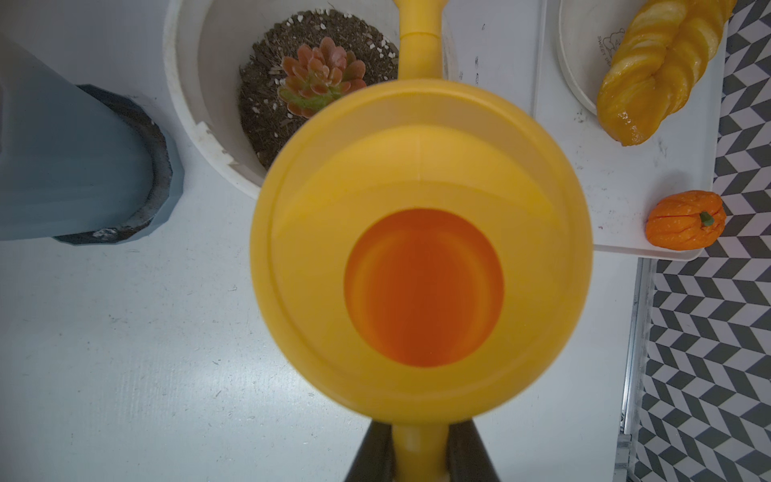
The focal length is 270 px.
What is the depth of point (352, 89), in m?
0.20
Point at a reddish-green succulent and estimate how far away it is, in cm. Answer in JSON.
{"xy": [321, 77], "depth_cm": 19.5}
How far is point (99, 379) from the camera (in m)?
0.27
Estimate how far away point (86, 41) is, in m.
0.27
